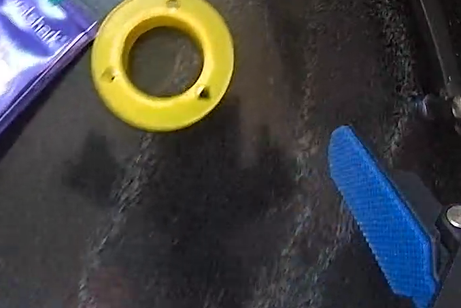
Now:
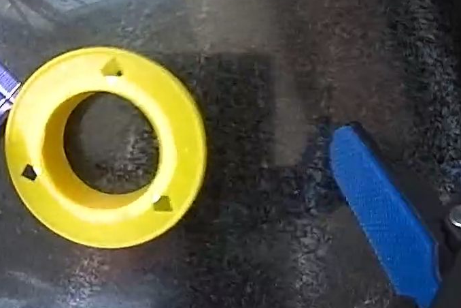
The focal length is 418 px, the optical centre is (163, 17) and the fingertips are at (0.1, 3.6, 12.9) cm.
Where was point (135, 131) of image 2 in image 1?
[181, 55]
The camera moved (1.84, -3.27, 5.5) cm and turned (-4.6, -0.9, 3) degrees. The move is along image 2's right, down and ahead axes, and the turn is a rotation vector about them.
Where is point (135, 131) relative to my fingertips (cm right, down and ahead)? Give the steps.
In image 1: (181, 55)
Lens distortion: small
With the camera's turn undone = (181, 55) rotated by (4.6, 0.9, -3) degrees = (189, 20)
Shift in y = 20 - 131 = -111 px
Pixels from centre = 20 - 17 = 3 px
Depth = (focal length × move down - pixels from centre × move ahead) / shift = (418 × (-3.27) - 3 × 5.5) / (-111) = (-1366.86 - 16.5) / (-111) = -1383.36 / (-111) = 12.5 cm
Right of the camera = (x - centre x) × depth / focal length = (135 - 163) × 12.5 / 418 = -0.8 cm
Down from the camera = (y - centre y) × depth / focal length = (131 - 17) × 12.5 / 418 = 3.4 cm
Offset = (right, down, depth) - fingertips = (-0.8, 3.4, 12.5) - (0.1, 3.6, 12.9) = (-0.9, -0.2, -0.4) cm
Between the fingers? yes
